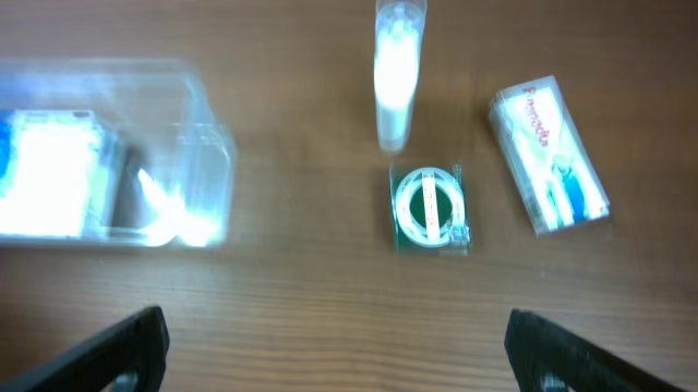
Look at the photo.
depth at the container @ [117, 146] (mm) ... 350
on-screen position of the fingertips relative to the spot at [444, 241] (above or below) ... below
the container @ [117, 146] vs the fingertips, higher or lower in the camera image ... higher
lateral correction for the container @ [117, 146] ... left
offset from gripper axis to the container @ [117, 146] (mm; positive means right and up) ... (-229, -30)
